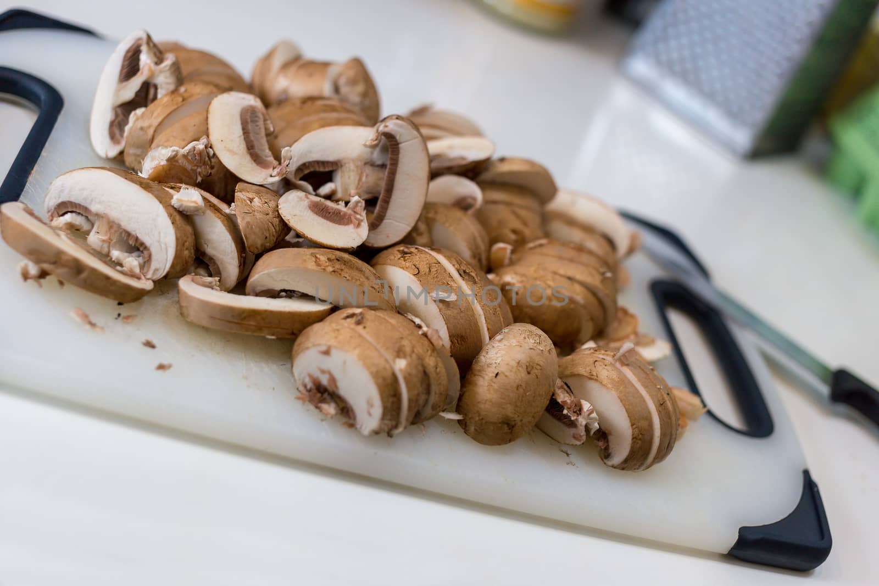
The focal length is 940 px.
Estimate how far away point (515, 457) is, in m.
0.324
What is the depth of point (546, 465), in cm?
32.6
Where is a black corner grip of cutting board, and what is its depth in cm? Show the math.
Location: (790, 535)
Edge pixels: (745, 561), (826, 515)
Size in pixels = sqrt((826 - 745)^2 + (561 - 515)^2) = 93 px
Real size: about 3.3 cm
Distance = focal length * real size / size in pixels = 940 * 3.3 / 93 = 33.4 cm
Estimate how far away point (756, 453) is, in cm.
37.0
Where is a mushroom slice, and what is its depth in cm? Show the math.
Location: (127, 219)
Edge pixels: (58, 177), (192, 260)
Size in pixels = sqrt((192 - 58)^2 + (260 - 177)^2) = 158 px
Real size: about 5.1 cm
Distance = focal length * real size / size in pixels = 940 * 5.1 / 158 = 30.3 cm
